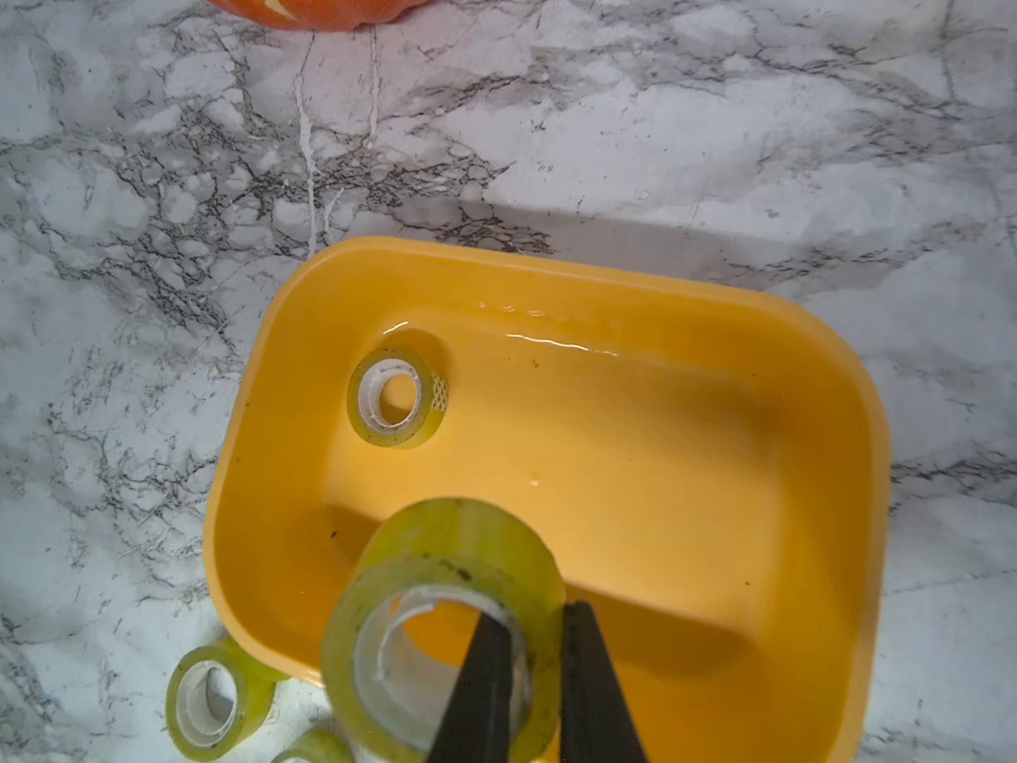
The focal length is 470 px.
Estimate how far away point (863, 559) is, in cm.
14.9
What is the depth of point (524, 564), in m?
0.087
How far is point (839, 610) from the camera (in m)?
0.157
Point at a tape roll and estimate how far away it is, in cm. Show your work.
Location: (208, 729)
Opposite edges: (173, 673), (255, 730)
Size in the image = sqrt((255 - 173)^2 + (730 - 673)^2) = 100 px
Real size: about 5.1 cm
Depth = focal length * real size / size in the image = 470 * 5.1 / 100 = 24.0 cm
